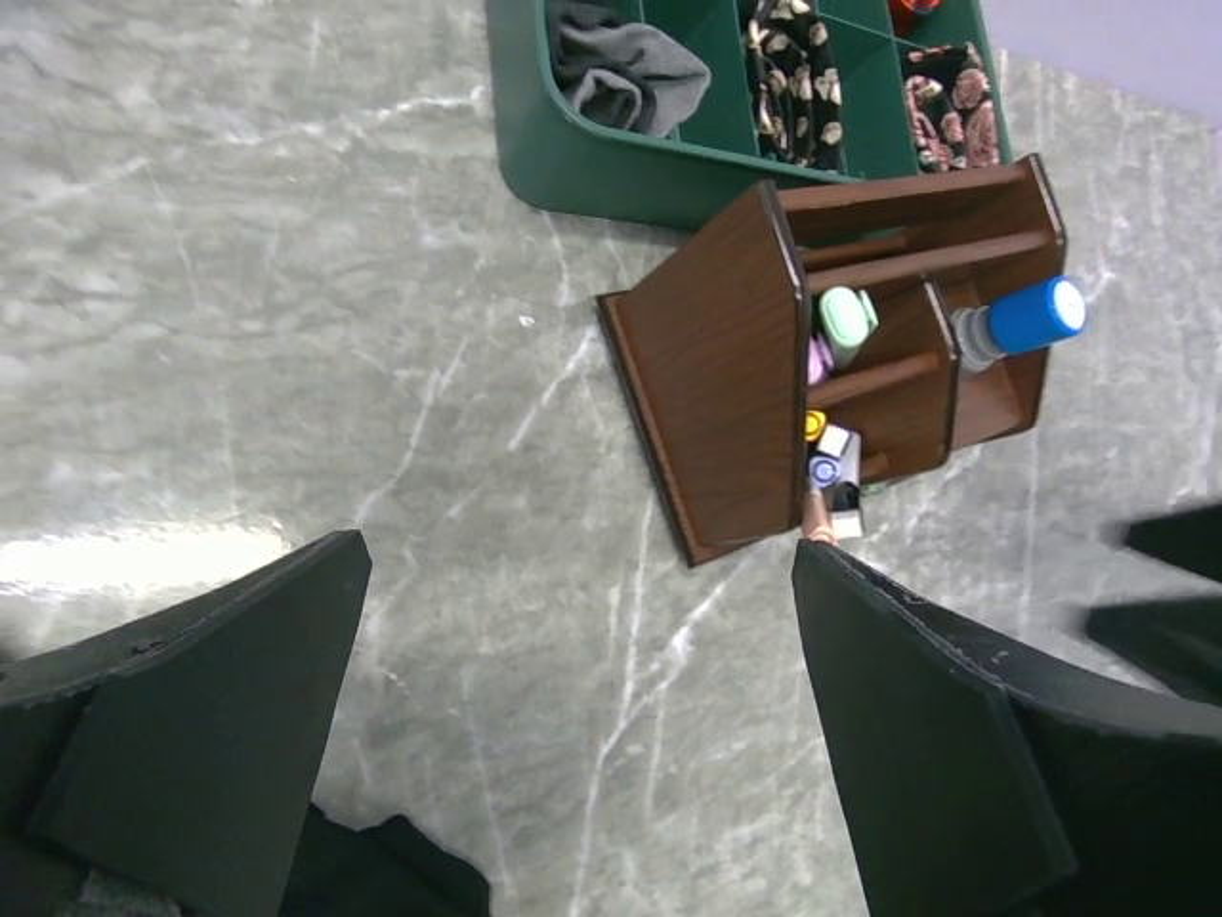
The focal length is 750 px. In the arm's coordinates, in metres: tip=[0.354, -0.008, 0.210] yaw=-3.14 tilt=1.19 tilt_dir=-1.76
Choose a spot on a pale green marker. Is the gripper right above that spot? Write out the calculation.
Pale green marker: at (846, 310)
Spot straight below the gripper: (396, 611)
Gap right in the picture ~ 0.130 m
Gap up in the picture ~ 0.109 m
Picture right, in the arm's axes = (cos(yaw), sin(yaw)) = (cos(-3.14), sin(-3.14)) = (-1.000, -0.002)
Picture up, in the arm's axes = (-sin(yaw), cos(yaw)) = (0.002, -1.000)
Move = gap right * picture right + gap up * picture up = 0.130 * (-1.000, -0.002) + 0.109 * (0.002, -1.000) = (-0.130, -0.109) m
New position = tip + move = (0.354, -0.008) + (-0.130, -0.109) = (0.224, -0.117) m
Length of the move = sqrt((-0.130)**2 + (-0.109)**2) = 0.170 m
Lined up (within 0.02 m)? 0.170 >= 0.02, so no
